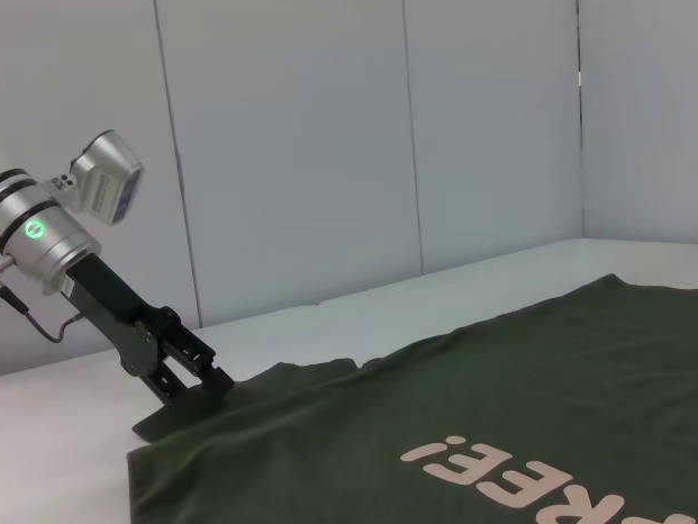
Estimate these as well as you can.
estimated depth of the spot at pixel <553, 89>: 48.3 inches.
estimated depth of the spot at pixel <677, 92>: 43.2 inches.
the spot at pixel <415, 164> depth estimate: 42.5 inches.
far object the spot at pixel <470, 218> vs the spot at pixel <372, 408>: The spot at pixel <470, 218>.
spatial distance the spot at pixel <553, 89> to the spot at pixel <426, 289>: 19.7 inches.
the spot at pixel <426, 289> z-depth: 38.4 inches.
